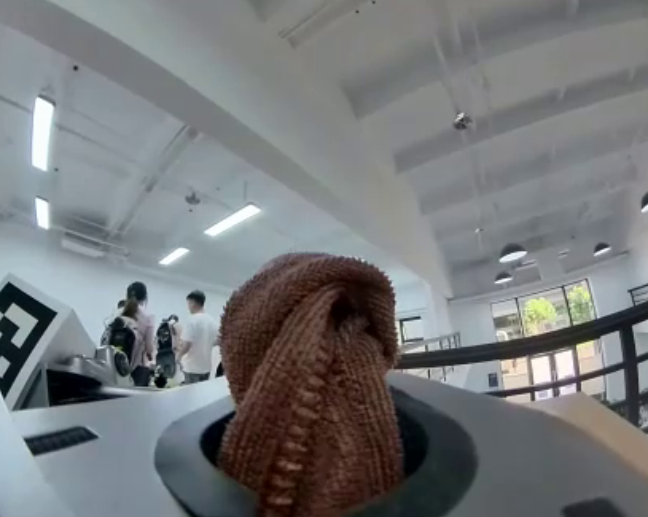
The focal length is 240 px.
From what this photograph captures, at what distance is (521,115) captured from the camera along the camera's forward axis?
2627 millimetres

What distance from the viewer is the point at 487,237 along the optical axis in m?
6.008

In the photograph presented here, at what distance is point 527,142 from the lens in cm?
306.3

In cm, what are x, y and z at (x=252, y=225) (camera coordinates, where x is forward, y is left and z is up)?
(536.8, 165.1, 76.2)

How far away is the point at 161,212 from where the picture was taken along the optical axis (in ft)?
14.820

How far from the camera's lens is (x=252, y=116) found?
122.0 centimetres

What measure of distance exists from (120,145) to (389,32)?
3.682 meters

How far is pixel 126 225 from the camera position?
4443mm

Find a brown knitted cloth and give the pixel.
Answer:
(306, 376)

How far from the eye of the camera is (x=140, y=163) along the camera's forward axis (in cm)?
297.3

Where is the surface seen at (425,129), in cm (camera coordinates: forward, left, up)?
(312.8, -151.7, 189.1)

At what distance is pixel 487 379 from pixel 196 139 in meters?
10.372

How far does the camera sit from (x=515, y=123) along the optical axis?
272.0 centimetres

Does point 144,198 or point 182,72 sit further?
point 144,198

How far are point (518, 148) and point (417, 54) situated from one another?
8.733ft

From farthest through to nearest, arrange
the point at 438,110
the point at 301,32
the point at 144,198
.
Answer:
the point at 144,198, the point at 438,110, the point at 301,32

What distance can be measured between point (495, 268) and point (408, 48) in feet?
23.562
